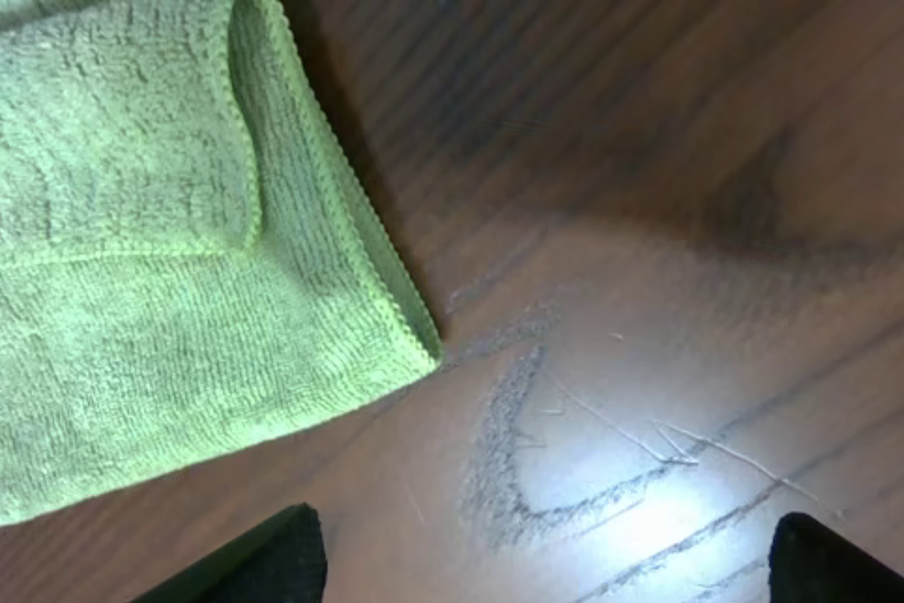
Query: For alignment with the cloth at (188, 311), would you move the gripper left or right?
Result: left
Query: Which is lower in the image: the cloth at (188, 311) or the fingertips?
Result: the fingertips
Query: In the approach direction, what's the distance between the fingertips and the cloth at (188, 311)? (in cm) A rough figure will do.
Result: 8 cm
